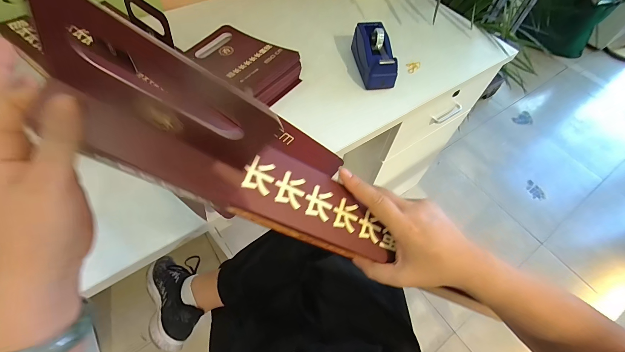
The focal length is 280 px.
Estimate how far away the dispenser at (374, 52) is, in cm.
61.1
